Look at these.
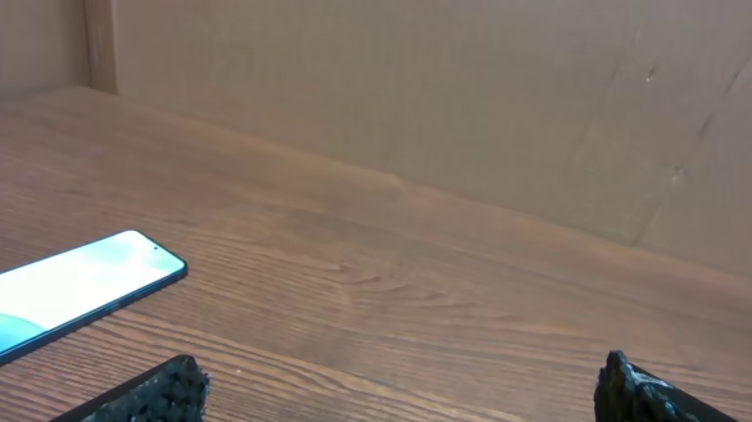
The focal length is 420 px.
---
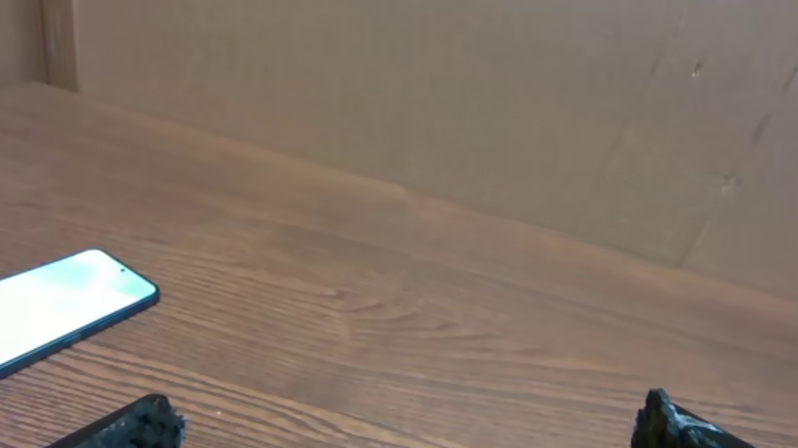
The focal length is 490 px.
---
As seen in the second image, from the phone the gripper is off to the right.
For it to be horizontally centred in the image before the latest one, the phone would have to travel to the right.
